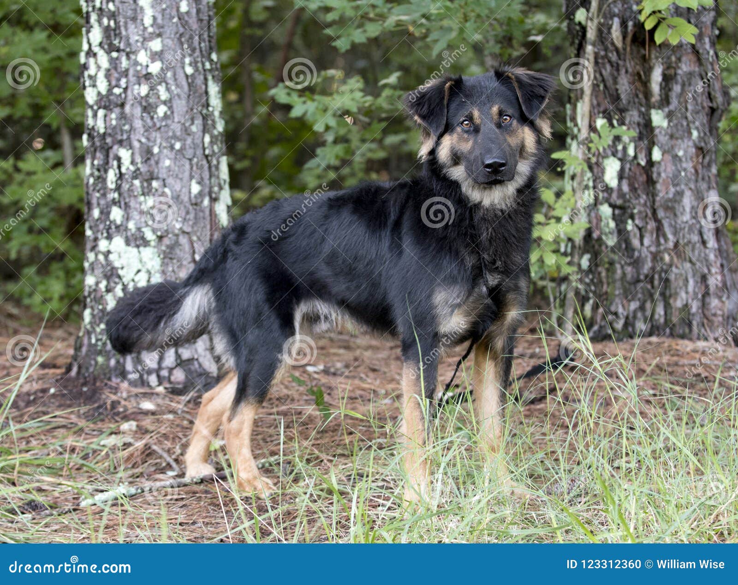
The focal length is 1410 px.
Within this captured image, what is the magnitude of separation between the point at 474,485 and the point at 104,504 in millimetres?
1715

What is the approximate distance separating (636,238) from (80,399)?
380 centimetres

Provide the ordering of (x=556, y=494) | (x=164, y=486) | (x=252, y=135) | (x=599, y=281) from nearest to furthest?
(x=556, y=494) < (x=164, y=486) < (x=599, y=281) < (x=252, y=135)

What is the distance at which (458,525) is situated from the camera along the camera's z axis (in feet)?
17.5

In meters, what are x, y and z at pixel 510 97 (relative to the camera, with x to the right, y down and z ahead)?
(0.71, -0.98, 7.08)

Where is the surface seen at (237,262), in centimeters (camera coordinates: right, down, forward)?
(-72, -16, 773)

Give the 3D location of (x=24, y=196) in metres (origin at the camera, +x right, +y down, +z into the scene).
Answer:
(-3.21, -0.90, 13.17)

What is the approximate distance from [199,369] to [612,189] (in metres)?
3.03

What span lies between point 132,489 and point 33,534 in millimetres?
1068

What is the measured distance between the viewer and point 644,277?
9477mm

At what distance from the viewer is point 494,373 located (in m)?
7.08

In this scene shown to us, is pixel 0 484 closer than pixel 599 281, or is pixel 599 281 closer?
pixel 0 484

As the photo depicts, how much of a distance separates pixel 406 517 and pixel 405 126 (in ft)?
41.1

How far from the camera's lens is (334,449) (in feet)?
25.9

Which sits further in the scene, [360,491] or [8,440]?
[8,440]

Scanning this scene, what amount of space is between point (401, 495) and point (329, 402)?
3142 millimetres

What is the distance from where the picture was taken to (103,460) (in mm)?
7758

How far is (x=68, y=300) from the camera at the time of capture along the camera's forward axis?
45.4ft

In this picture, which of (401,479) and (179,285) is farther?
(179,285)

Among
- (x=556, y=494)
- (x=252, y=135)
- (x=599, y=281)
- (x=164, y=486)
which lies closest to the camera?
(x=556, y=494)

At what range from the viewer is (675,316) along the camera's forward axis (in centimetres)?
948

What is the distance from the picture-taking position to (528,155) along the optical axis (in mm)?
7148

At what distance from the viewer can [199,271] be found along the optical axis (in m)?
8.04
